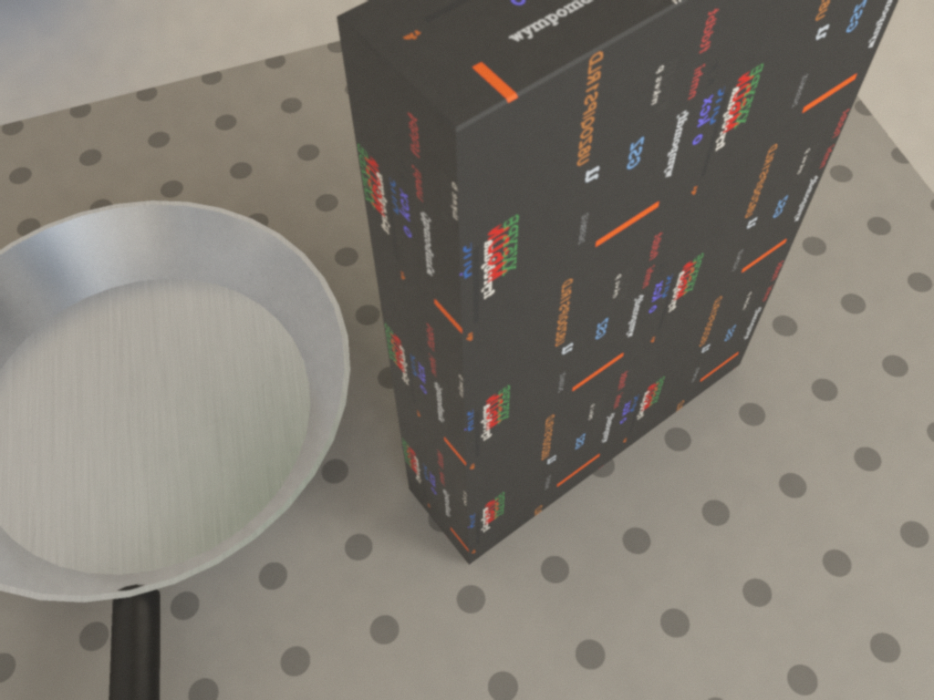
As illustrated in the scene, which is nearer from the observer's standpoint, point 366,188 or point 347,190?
point 366,188

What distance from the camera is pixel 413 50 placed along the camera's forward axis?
26.0 cm

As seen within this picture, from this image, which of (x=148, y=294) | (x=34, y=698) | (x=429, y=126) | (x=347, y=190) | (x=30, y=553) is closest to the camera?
(x=429, y=126)

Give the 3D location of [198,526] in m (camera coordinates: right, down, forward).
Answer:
(-0.141, 0.093, 0.526)

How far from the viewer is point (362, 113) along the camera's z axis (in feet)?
0.957

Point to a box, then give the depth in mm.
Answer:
(580, 218), 321 mm

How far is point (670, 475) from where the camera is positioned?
0.542 meters

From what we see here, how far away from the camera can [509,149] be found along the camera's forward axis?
0.267 meters

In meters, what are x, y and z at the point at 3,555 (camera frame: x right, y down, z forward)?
(-0.233, 0.103, 0.502)

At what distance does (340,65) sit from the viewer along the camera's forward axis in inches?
27.93

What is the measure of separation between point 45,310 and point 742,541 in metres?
0.418

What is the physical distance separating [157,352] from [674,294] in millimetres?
312

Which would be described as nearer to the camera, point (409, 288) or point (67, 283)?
point (409, 288)

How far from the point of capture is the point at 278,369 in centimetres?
57.5

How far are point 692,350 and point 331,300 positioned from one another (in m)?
0.196

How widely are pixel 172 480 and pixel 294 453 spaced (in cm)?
6.6

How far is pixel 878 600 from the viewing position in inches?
19.89

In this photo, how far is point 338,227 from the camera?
24.94 inches
